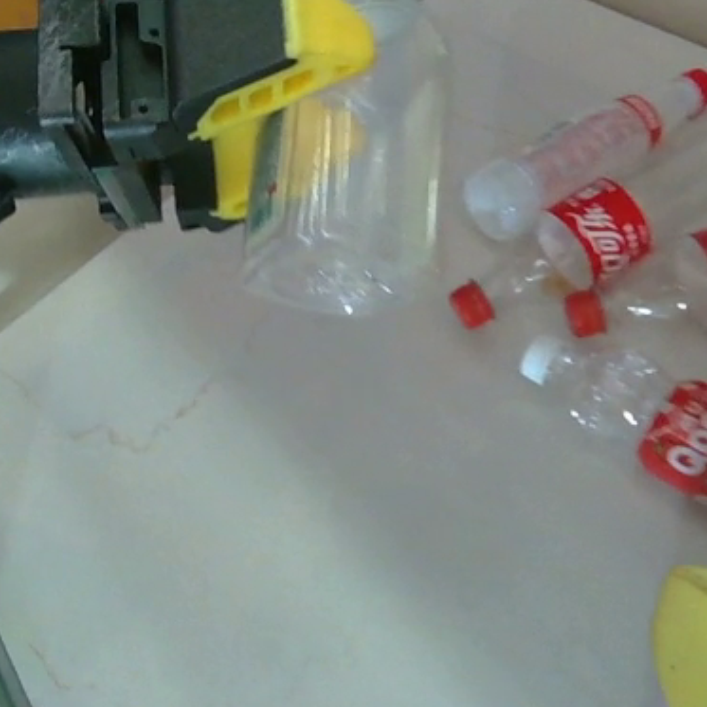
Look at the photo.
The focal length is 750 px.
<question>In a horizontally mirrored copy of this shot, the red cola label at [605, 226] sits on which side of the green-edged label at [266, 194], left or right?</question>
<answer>left</answer>
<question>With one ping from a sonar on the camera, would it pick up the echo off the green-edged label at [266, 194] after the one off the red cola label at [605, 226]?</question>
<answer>no</answer>
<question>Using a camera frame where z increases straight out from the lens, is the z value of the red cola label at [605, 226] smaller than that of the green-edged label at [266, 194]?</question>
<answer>no</answer>
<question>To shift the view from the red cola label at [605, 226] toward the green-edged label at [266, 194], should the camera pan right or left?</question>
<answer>left</answer>
